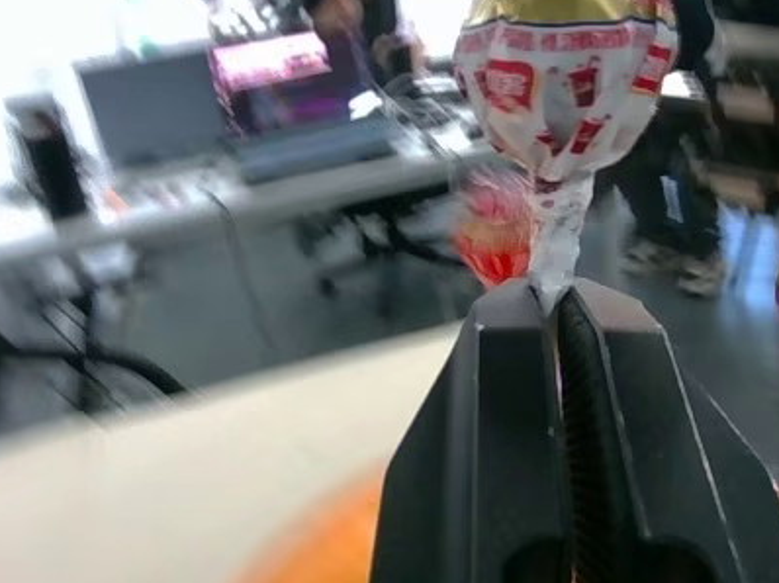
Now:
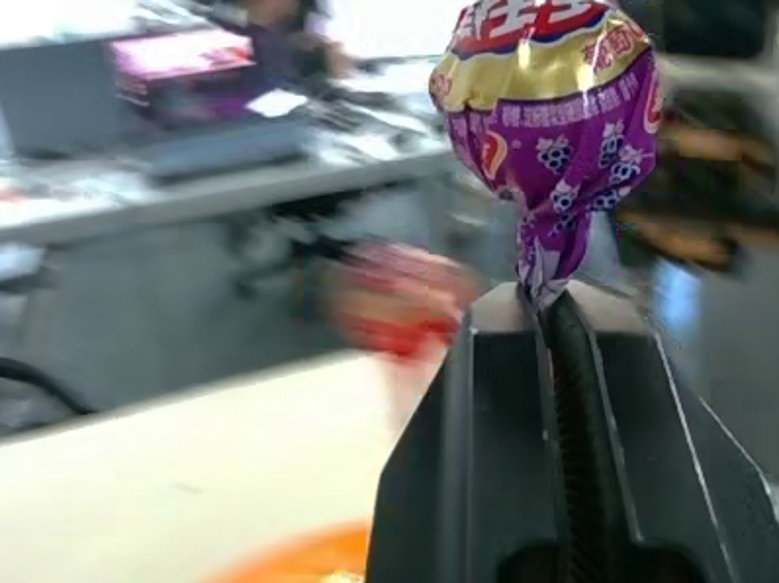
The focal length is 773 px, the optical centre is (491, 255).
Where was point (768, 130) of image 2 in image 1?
moved
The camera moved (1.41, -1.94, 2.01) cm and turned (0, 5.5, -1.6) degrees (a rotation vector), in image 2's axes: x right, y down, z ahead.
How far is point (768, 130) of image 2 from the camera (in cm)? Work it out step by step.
Match in image 1: it moved, so can't triangulate
Estimated depth: about 26.2 cm
